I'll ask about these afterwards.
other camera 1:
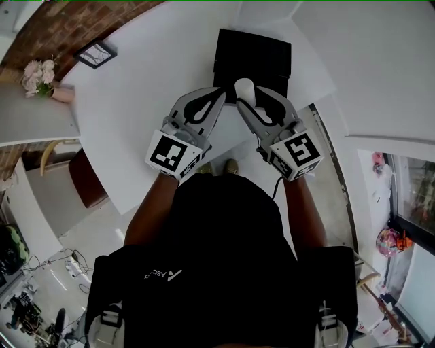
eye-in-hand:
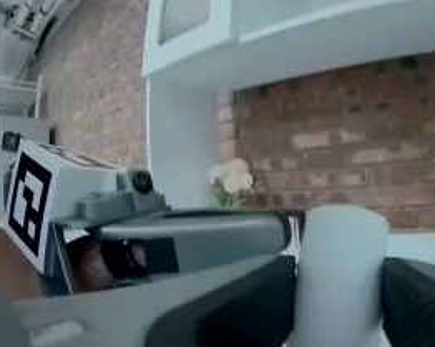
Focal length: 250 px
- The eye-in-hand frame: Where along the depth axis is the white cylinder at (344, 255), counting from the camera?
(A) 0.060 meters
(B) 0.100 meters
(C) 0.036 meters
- (B) 0.100 meters
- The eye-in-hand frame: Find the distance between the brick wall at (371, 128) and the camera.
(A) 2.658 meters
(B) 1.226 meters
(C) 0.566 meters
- (C) 0.566 meters
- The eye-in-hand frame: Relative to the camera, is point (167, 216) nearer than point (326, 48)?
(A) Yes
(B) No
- (A) Yes
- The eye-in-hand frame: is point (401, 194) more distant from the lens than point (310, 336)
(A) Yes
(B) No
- (A) Yes
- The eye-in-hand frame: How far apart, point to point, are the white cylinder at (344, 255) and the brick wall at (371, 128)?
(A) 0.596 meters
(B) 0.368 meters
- (A) 0.596 meters
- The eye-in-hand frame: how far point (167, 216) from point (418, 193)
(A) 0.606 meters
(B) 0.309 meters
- (A) 0.606 meters
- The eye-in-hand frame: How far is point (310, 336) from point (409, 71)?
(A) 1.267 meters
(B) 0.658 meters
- (B) 0.658 meters
